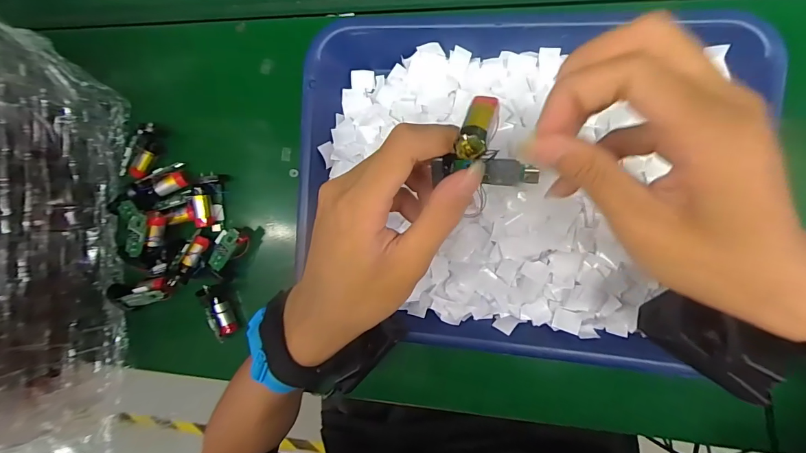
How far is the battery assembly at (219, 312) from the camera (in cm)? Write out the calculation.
Opposite edges: (206, 285), (228, 337)
Actual size ≈ 5.2 cm
Size in pixels = √((228 − 206)² + (337 − 285)²) = 56 px
Focal length ≈ 390 px
Distance = focal length × actual size ÷ size in pixels = 390 × 5.2 ÷ 56 = 36.2 cm
